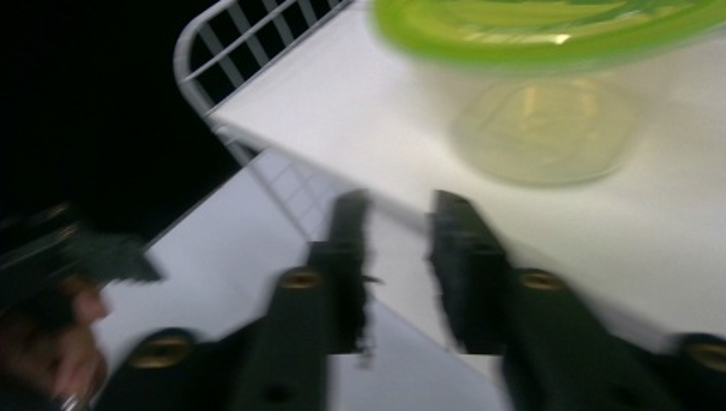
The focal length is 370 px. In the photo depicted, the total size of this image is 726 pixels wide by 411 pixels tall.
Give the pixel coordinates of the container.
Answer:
(550, 88)

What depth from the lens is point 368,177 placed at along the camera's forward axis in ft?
0.53

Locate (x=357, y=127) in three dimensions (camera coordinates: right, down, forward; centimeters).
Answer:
(-0.3, -3.9, 18.8)

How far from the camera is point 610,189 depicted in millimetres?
119

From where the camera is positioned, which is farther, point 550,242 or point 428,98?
point 428,98

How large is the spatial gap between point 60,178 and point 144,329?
271 mm

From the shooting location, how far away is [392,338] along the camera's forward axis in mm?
319

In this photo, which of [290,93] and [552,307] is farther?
[290,93]

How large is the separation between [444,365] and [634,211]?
8.63 inches

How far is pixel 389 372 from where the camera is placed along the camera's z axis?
11.93 inches

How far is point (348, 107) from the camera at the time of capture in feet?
0.66

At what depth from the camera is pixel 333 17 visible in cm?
29.1

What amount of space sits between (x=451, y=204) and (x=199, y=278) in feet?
1.36

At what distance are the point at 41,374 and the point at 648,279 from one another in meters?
0.28

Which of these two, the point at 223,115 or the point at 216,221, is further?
the point at 216,221

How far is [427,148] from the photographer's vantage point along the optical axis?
0.16 meters

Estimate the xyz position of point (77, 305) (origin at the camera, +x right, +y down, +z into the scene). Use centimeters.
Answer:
(-13.9, 4.9, 18.1)

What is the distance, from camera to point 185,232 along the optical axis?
1.646 ft
